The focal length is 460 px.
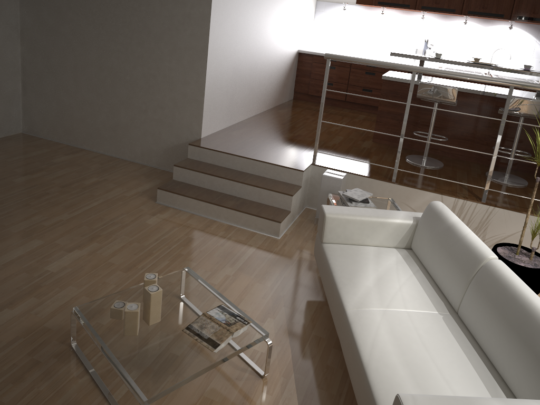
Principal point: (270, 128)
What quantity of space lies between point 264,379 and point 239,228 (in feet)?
5.41

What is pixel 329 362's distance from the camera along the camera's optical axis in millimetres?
2534

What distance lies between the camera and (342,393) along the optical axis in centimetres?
233

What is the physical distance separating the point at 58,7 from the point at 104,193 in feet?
7.51

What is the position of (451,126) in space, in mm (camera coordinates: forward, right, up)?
(5099, 2000, 20)

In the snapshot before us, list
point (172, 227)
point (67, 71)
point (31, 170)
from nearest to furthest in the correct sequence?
point (172, 227) < point (31, 170) < point (67, 71)

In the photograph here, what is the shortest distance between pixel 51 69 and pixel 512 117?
5143 mm

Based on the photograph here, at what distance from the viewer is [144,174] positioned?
15.9 feet

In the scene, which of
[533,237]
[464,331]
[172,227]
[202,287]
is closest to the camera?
[464,331]

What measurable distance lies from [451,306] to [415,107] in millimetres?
3027

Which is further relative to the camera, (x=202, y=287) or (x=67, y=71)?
(x=67, y=71)

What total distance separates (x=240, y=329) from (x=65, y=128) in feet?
13.2

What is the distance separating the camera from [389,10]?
7.29 m

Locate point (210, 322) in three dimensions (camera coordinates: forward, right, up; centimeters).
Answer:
(229, -30, -96)

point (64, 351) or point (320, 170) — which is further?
point (320, 170)

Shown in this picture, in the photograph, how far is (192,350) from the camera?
2.16 meters

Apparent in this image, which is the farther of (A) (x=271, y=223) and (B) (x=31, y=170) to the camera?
(B) (x=31, y=170)

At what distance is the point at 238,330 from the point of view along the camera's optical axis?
227 centimetres

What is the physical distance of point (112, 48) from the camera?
16.4 ft

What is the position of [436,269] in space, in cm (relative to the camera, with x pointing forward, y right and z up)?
(270, 97, -82)

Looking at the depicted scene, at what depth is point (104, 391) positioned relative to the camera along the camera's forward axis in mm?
2173

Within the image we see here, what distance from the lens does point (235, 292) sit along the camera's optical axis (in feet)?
10.00

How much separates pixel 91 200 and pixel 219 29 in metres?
2.06
